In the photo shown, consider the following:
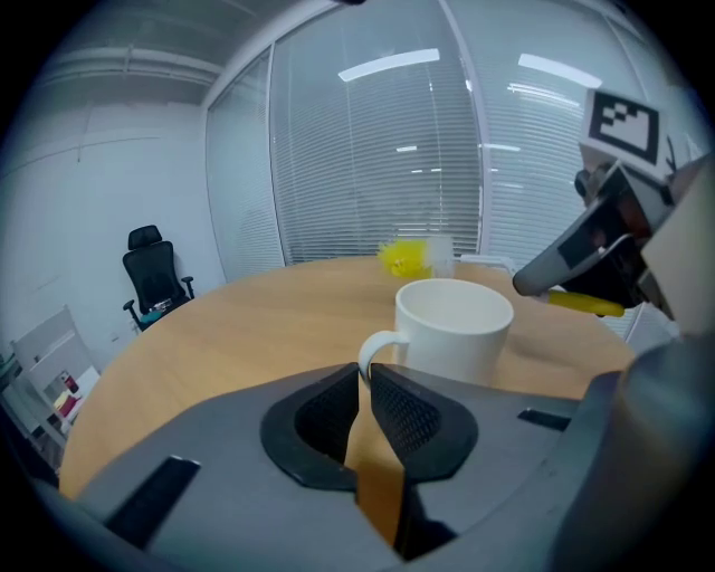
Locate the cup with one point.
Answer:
(456, 325)

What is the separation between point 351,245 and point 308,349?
0.689 meters

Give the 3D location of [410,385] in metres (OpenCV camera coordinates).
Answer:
(0.024, 0.050, 0.072)

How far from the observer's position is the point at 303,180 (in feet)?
2.637

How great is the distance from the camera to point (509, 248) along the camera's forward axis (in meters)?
0.533

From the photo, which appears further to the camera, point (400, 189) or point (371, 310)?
point (400, 189)

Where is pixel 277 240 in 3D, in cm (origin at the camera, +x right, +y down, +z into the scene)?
(-53.3, -27.5, 99.6)

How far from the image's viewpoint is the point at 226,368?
0.165 m

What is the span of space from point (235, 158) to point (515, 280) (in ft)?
5.471

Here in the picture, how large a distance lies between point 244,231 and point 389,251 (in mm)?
1354

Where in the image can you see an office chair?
(153,280)

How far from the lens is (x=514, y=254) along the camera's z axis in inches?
20.91

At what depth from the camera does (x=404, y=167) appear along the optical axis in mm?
600

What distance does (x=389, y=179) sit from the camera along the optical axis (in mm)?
645

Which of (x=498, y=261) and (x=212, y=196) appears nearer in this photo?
(x=498, y=261)

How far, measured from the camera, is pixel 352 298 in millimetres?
335

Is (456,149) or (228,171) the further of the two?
(228,171)

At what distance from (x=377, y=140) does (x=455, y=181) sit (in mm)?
373

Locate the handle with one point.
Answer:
(378,344)

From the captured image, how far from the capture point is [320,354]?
0.636 ft
